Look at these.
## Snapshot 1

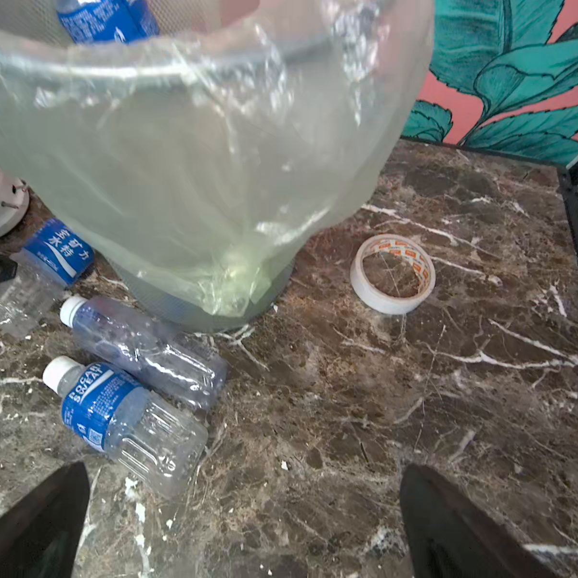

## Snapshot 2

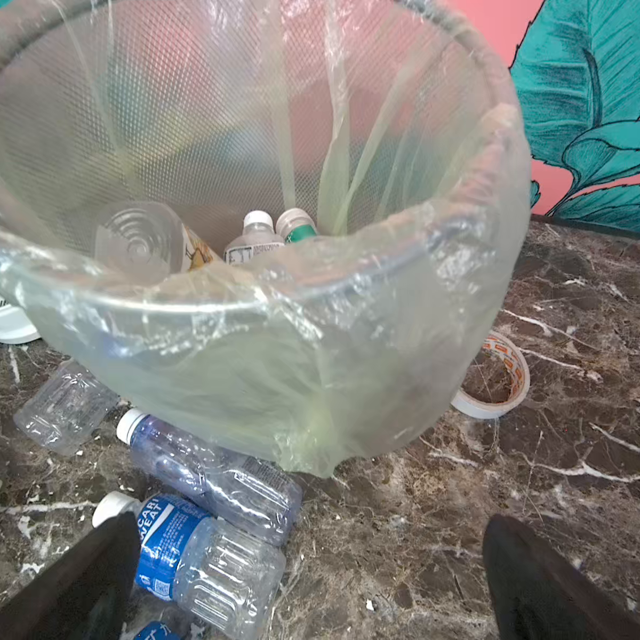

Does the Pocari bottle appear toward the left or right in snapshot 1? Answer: left
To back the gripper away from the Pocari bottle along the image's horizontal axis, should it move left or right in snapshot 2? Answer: right
